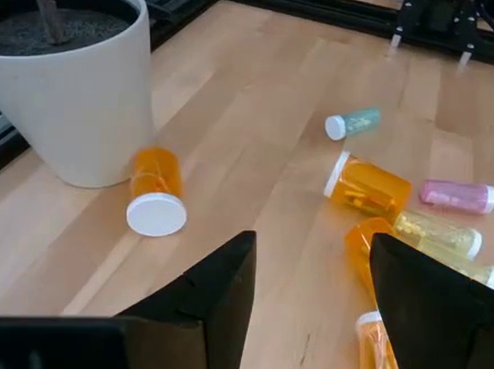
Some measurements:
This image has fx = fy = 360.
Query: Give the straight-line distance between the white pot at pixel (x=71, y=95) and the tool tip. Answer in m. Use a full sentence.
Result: Measured at the fingertips, my distance to the white pot at pixel (x=71, y=95) is 0.223 m.
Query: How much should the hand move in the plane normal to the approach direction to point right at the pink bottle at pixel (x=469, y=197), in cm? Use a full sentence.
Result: To line the gripper up with the pink bottle at pixel (x=469, y=197) in its own frame, it should move 16.5 cm right and 6.8 cm down.
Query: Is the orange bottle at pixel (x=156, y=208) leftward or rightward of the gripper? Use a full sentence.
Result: With the gripper as reference, the orange bottle at pixel (x=156, y=208) sits to the left.
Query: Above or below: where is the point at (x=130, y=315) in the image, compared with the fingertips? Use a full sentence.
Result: In the image, the point at (x=130, y=315) is below the fingertips.
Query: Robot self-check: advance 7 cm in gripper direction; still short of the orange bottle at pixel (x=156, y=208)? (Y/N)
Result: Y
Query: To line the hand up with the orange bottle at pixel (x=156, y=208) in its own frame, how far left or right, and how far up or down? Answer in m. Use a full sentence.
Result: The alignment correction needed for the orange bottle at pixel (x=156, y=208) in the gripper frame is 0.109 m left and 0.055 m down.
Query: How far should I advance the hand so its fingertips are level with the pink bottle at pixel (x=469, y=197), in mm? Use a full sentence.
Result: The approach depth from the fingertips to the pink bottle at pixel (x=469, y=197) is about 219 mm.
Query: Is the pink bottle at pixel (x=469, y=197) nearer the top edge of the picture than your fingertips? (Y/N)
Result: Y.
